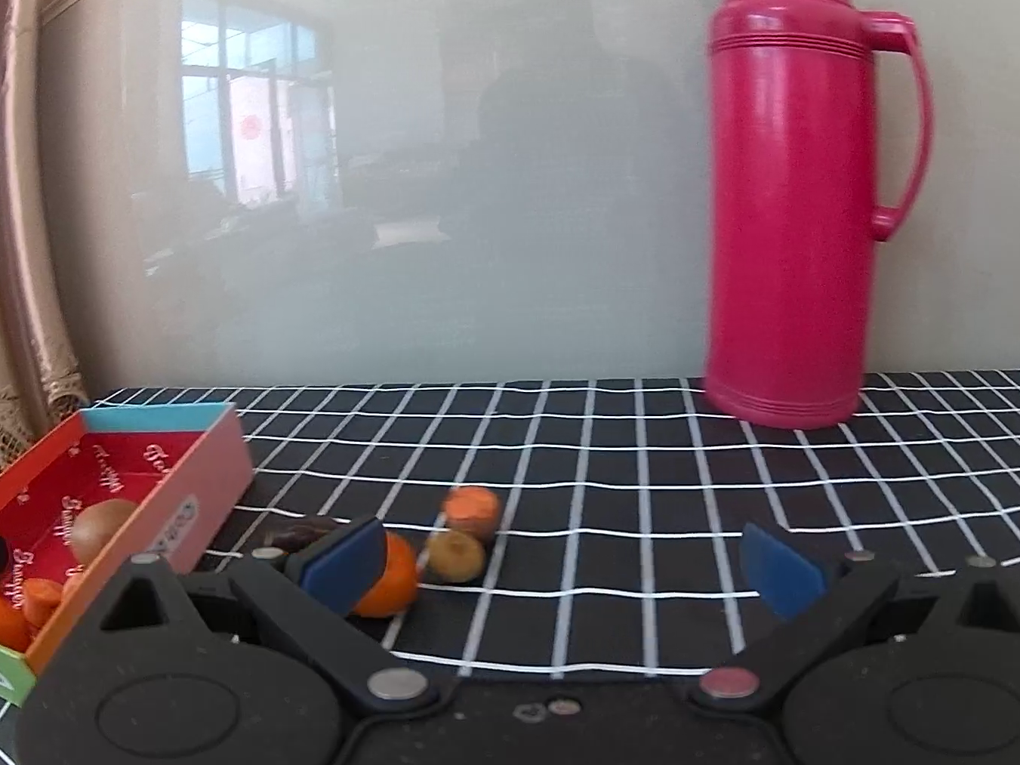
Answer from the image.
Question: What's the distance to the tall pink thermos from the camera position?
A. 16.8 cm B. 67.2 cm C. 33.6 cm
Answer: C

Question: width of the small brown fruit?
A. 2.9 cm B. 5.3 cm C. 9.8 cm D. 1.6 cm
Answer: A

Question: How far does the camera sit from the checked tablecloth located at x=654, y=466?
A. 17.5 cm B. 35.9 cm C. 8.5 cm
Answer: B

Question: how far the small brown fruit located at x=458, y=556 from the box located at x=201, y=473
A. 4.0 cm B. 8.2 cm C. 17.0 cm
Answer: C

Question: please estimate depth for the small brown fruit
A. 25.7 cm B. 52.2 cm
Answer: A

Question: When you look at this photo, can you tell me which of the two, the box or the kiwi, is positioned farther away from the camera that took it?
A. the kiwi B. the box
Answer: B

